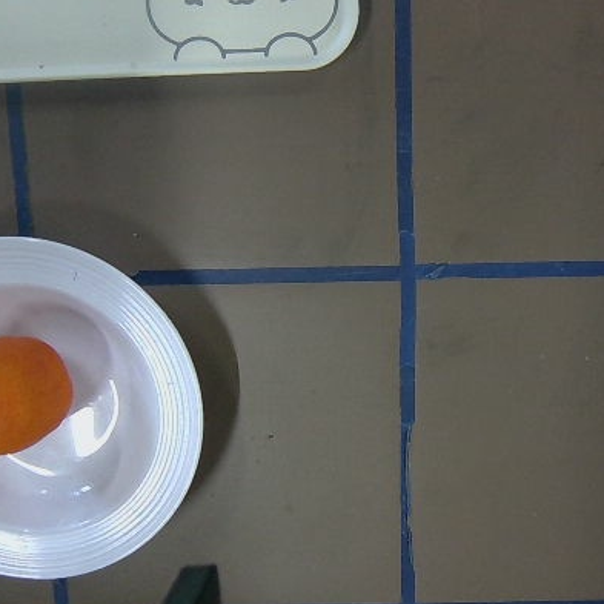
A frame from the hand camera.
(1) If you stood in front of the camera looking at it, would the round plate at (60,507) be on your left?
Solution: No
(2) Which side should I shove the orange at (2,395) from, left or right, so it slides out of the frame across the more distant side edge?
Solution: Left
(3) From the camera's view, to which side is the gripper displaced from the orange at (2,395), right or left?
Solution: Right
